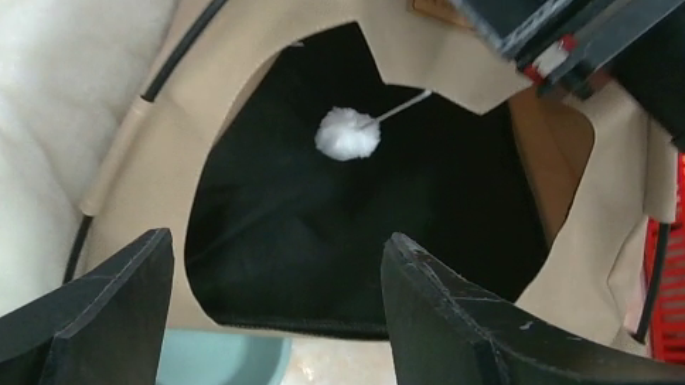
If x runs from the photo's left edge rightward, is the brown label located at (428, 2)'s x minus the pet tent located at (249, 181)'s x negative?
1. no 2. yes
1
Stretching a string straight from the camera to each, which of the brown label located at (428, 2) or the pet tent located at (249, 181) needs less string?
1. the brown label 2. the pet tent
1
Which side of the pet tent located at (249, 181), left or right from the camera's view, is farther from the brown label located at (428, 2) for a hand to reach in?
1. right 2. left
2
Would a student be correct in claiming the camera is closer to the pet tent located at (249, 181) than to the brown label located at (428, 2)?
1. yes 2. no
2
